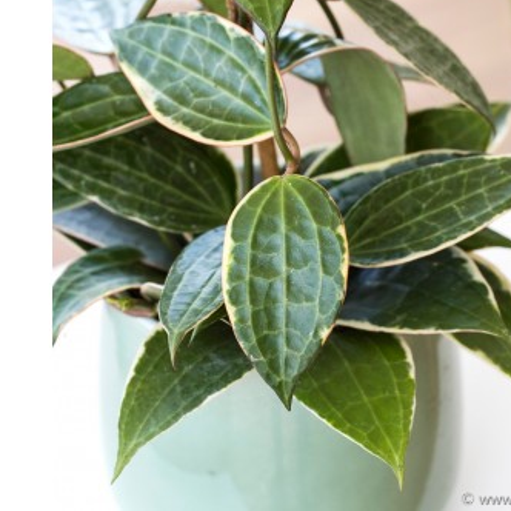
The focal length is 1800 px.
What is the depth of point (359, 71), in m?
0.808
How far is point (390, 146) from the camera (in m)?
0.835
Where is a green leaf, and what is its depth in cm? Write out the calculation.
Location: (285, 277)
Opposite edges: (282, 400), (288, 176)
Span in pixels = √((288 - 282)² + (400 - 176)²) = 224 px
Physical span ≈ 8.7 cm
Distance = focal length · physical span / span in pixels = 1800 · 8.7 / 224 = 69.9 cm
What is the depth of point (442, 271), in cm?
79.1
